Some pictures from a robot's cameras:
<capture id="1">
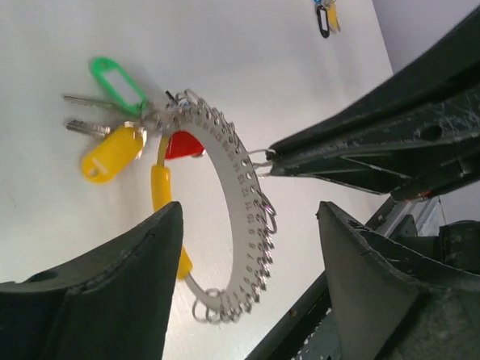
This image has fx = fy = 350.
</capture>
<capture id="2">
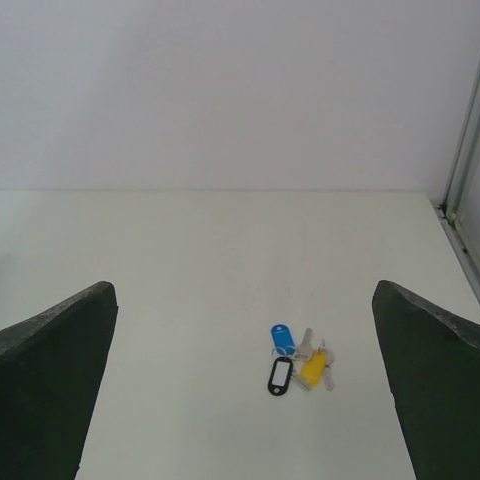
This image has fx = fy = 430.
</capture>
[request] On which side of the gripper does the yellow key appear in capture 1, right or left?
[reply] left
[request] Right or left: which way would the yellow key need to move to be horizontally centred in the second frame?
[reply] left
